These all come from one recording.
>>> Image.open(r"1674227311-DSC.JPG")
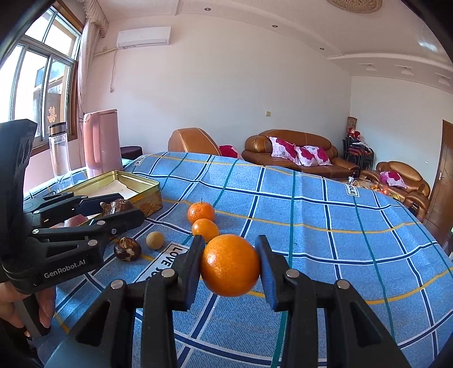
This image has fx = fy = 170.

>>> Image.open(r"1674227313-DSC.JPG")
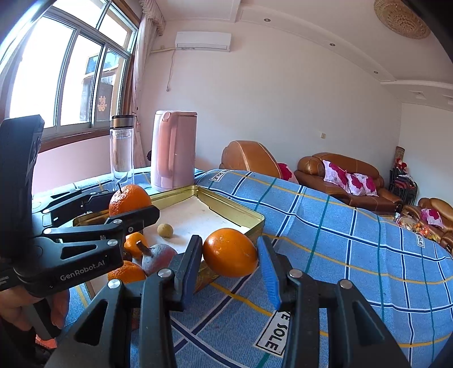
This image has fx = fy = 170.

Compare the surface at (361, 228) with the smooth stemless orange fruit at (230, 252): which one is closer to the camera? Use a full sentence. Of the smooth stemless orange fruit at (230, 252) and the surface at (361, 228), the one nearer the lens is the smooth stemless orange fruit at (230, 252).
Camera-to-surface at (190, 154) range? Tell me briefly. The depth of the surface at (190, 154) is 47.5 cm.
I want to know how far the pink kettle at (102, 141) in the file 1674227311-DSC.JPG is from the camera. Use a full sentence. From where the picture was taken, the pink kettle at (102, 141) in the file 1674227311-DSC.JPG is about 40.2 cm away.
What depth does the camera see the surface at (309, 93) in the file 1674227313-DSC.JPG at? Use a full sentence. Looking through the camera, the surface at (309, 93) in the file 1674227313-DSC.JPG is about 221.3 cm away.
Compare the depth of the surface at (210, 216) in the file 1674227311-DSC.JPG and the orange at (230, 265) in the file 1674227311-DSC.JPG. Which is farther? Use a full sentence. In terms of distance to the camera, between the surface at (210, 216) in the file 1674227311-DSC.JPG and the orange at (230, 265) in the file 1674227311-DSC.JPG the larger belongs to the surface at (210, 216) in the file 1674227311-DSC.JPG.
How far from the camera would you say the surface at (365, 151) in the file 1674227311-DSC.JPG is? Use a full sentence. The estimated depth of the surface at (365, 151) in the file 1674227311-DSC.JPG from the camera is 272.5 cm.
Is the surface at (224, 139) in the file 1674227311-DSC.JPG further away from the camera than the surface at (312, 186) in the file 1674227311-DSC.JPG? yes
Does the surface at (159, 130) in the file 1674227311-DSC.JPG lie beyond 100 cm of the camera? yes
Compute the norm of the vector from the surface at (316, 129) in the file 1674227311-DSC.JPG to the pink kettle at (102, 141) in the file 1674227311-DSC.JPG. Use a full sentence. A straight line from the surface at (316, 129) in the file 1674227311-DSC.JPG to the pink kettle at (102, 141) in the file 1674227311-DSC.JPG would be 368.7 cm long.
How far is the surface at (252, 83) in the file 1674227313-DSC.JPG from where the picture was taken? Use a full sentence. The surface at (252, 83) in the file 1674227313-DSC.JPG lies at roughly 213.7 cm from the camera.
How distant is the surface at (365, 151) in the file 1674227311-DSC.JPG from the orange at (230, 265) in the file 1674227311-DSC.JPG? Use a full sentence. A straight line from the orange at (230, 265) in the file 1674227311-DSC.JPG to the surface at (365, 151) in the file 1674227311-DSC.JPG would be 400.9 cm long.
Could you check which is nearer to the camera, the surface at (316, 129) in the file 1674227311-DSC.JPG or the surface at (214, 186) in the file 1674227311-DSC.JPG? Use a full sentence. Comparing how far the surface at (316, 129) in the file 1674227311-DSC.JPG and the surface at (214, 186) in the file 1674227311-DSC.JPG are from the camera, the nearer is the surface at (214, 186) in the file 1674227311-DSC.JPG.
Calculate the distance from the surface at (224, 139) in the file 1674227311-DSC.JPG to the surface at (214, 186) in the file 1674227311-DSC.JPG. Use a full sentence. The distance separating the surface at (224, 139) in the file 1674227311-DSC.JPG and the surface at (214, 186) in the file 1674227311-DSC.JPG is roughly 241.3 cm.
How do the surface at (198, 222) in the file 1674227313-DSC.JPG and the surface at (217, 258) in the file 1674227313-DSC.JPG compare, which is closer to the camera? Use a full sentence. Looking at the surface at (198, 222) in the file 1674227313-DSC.JPG and the surface at (217, 258) in the file 1674227313-DSC.JPG, what sits nearer the lens is the surface at (217, 258) in the file 1674227313-DSC.JPG.
